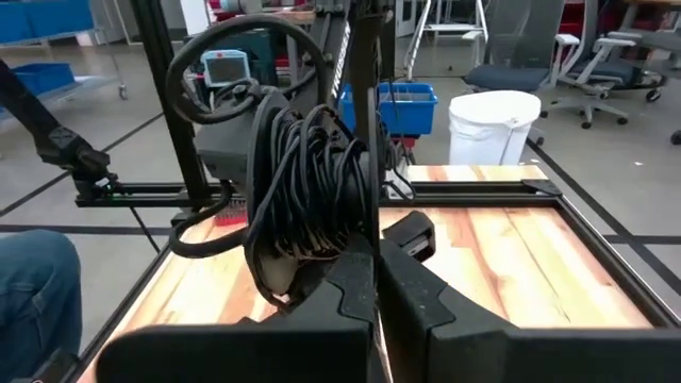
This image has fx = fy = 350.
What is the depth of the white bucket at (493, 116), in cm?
172.4
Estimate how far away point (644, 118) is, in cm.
305.3
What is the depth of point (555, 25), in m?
2.384
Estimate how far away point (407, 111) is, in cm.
200.4
